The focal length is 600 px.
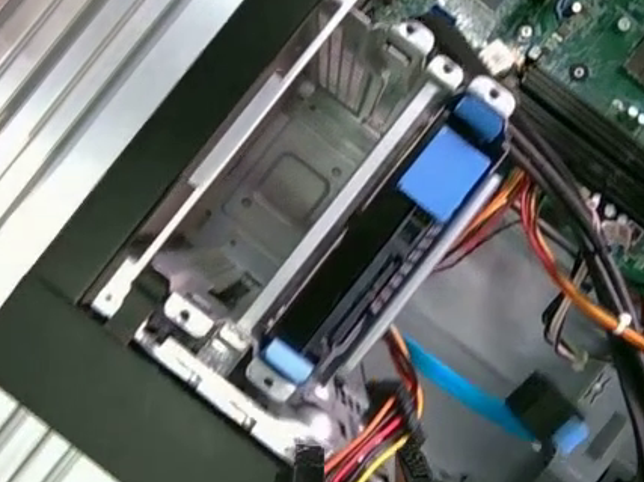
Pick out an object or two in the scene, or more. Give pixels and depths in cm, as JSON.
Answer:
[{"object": "disk", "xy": [433, 181], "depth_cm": 20.2}]

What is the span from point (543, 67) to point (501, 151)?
0.523 ft

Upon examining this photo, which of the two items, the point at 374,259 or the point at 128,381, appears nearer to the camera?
the point at 128,381

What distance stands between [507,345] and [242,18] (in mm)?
260

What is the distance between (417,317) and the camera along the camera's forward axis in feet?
1.181

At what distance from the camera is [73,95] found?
1.168 ft

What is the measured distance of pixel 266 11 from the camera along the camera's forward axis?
0.185 meters

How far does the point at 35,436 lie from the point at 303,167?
8.96 inches

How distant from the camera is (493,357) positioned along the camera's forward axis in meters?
0.361

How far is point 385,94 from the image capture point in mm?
265

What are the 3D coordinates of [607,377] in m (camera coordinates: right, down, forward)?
(0.144, 0.069, 0.302)

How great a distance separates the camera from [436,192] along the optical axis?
20.2cm

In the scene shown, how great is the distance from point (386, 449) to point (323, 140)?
0.675 feet

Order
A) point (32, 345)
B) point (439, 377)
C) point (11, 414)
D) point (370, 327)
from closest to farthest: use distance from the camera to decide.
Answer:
1. point (32, 345)
2. point (370, 327)
3. point (439, 377)
4. point (11, 414)

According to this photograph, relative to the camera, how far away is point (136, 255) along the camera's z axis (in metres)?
0.192

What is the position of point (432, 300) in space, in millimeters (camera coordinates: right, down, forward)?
(66, 36, 360)

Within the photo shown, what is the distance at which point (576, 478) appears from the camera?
0.301 metres

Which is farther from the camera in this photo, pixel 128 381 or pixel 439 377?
pixel 439 377
